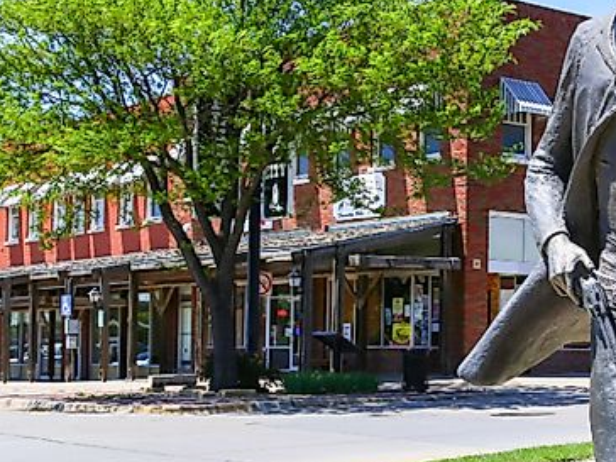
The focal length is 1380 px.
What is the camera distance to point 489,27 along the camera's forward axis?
2714 centimetres

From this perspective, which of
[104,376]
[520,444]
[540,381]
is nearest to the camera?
[520,444]

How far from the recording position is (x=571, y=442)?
16.2 metres

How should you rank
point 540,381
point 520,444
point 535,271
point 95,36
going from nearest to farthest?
1. point 535,271
2. point 520,444
3. point 95,36
4. point 540,381

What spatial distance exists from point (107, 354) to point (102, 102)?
15128 mm

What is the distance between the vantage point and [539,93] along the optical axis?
34866 mm

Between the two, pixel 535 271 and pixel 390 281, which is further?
pixel 390 281

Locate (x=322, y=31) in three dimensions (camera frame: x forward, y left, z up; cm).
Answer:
(2618, -28, 374)

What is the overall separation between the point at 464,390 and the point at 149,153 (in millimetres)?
8472

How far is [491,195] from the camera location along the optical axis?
3465cm

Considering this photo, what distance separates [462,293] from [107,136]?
39.9 feet

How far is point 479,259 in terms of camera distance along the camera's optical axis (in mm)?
34215

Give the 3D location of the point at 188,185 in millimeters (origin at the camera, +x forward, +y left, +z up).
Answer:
(25948, 2200, 840)

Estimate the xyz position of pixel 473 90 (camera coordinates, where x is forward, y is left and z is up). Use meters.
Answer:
(26.91, -3.22, 2.74)

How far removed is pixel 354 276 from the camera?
120 ft

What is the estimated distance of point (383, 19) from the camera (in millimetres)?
25316

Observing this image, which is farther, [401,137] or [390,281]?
[390,281]

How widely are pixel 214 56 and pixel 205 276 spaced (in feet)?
17.6

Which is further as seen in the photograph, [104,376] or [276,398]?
[104,376]

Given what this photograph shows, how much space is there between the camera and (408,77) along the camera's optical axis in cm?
2559

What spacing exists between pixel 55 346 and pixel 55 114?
896 inches

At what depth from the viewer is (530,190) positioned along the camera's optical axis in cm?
448

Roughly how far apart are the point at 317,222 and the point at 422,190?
450 inches
